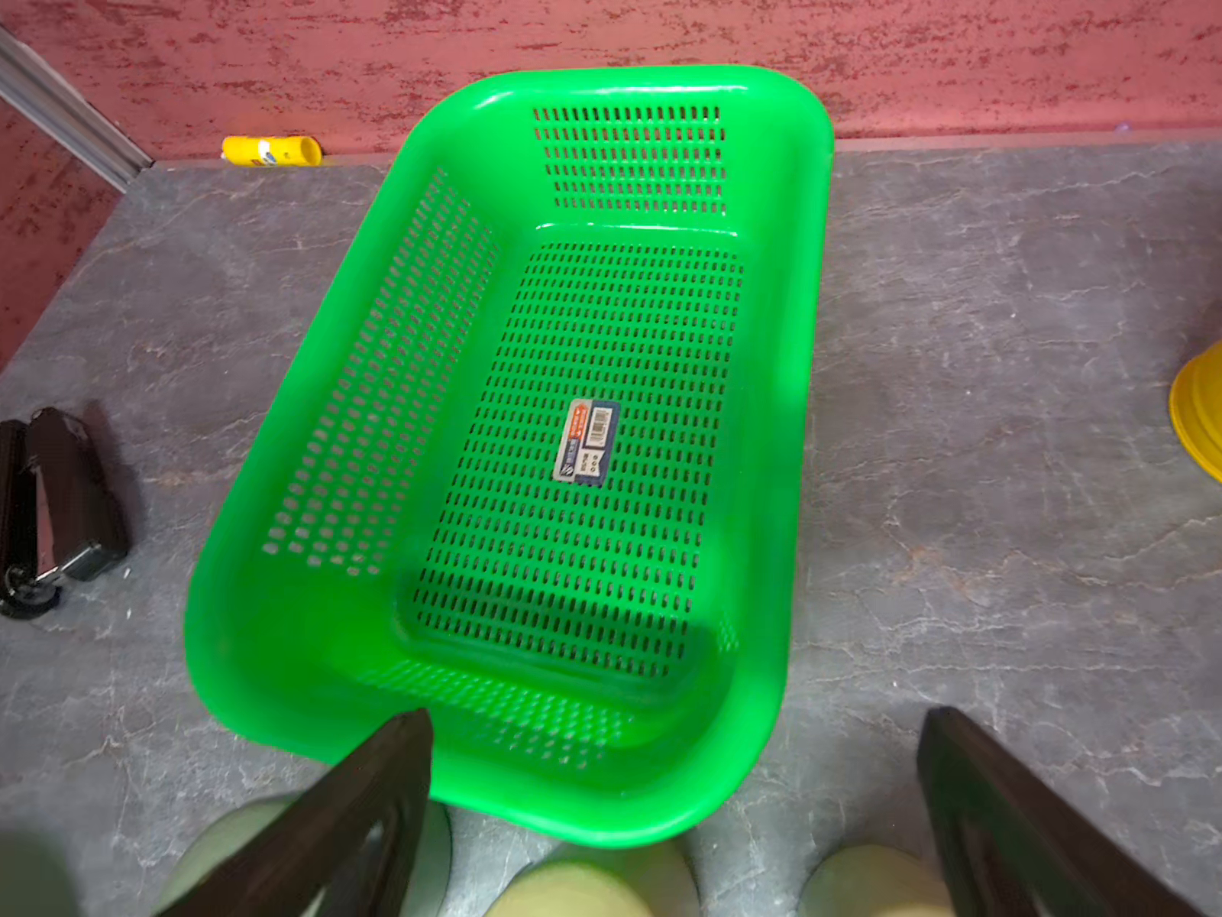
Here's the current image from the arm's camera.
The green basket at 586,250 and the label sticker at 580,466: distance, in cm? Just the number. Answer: 17.0
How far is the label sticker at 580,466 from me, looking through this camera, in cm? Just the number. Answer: 33.1
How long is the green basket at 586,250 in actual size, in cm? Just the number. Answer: 38.4
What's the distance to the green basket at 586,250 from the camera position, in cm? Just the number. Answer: 40.1
